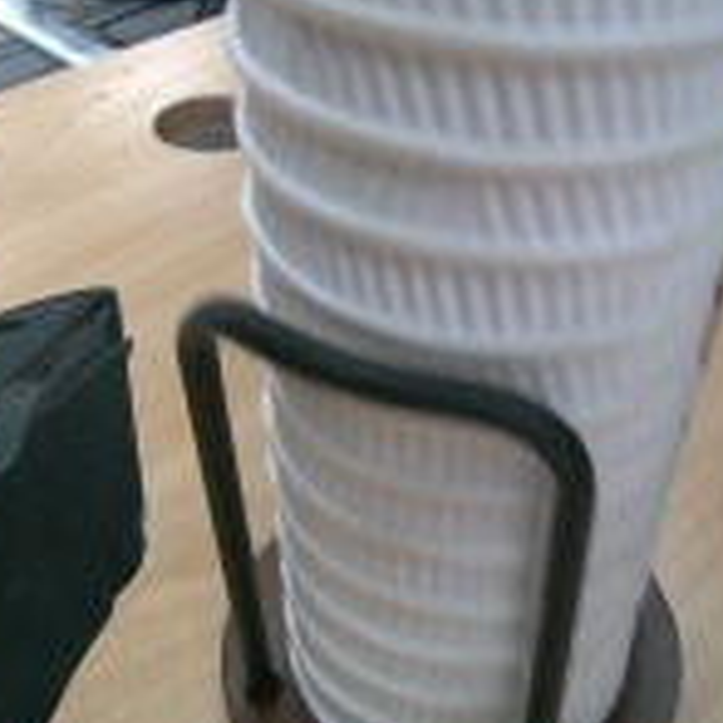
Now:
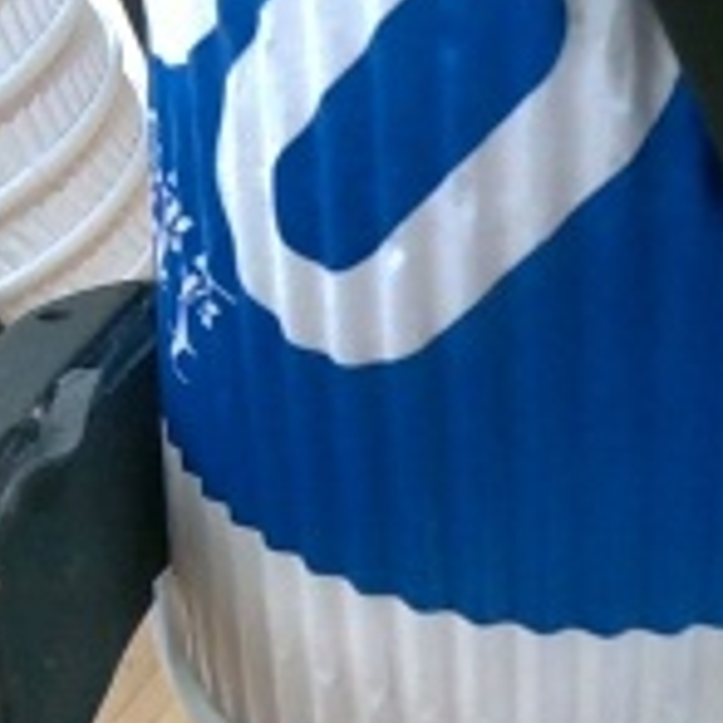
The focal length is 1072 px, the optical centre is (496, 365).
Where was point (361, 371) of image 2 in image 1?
moved
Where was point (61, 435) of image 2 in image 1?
on the gripper
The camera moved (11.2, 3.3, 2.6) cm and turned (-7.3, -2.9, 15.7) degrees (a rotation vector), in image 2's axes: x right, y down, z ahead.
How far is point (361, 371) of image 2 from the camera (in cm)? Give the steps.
In image 1: it moved, so can't triangulate
Depth: about 5.8 cm
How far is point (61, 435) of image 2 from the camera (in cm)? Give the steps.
In image 1: it moves with the camera, so can't triangulate
Depth: about 7.2 cm
